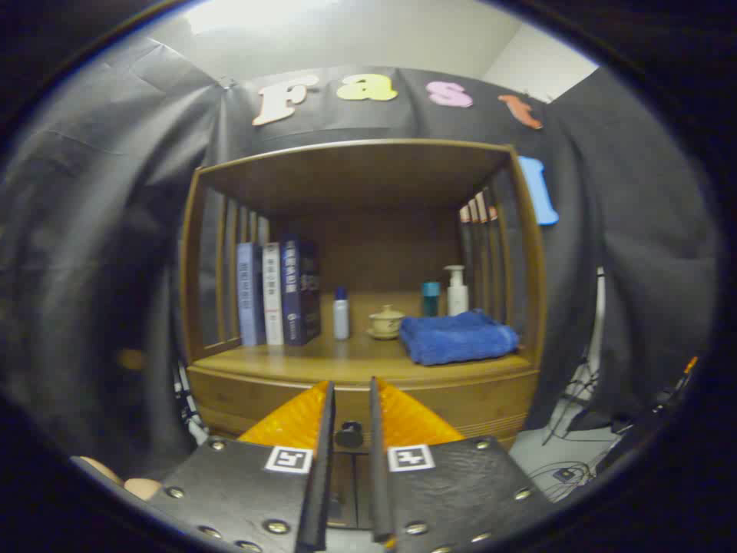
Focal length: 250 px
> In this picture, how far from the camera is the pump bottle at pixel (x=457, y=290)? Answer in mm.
I'd estimate 575 mm.
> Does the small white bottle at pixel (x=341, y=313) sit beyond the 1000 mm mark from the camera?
No.
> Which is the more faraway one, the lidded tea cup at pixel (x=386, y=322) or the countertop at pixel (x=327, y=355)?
I think the lidded tea cup.
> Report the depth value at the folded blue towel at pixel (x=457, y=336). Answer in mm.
Looks like 359 mm.
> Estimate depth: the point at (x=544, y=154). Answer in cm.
Approximately 71.6 cm.
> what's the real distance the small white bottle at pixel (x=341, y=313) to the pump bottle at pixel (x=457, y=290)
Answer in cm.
My estimate is 28.1 cm.
